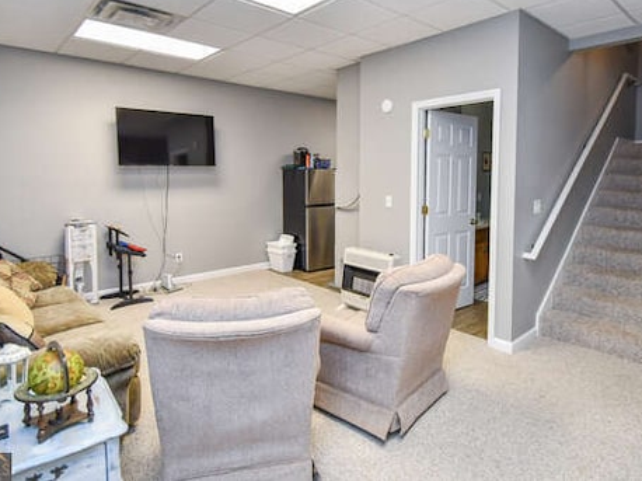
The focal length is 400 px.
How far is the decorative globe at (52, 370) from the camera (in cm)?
139.6
